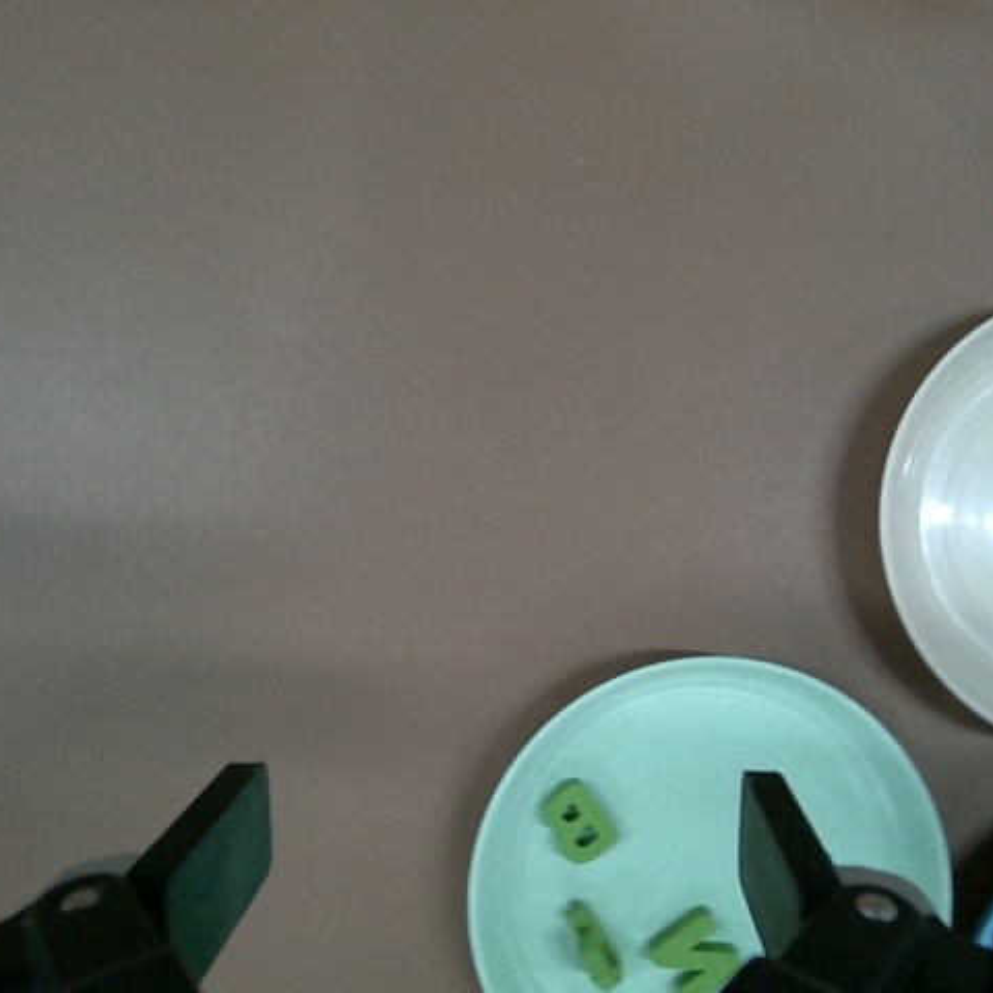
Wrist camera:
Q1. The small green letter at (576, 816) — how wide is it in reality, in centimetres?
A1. 2.3

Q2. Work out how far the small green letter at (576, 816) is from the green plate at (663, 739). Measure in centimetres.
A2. 4.9

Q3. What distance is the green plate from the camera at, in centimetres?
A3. 34.5

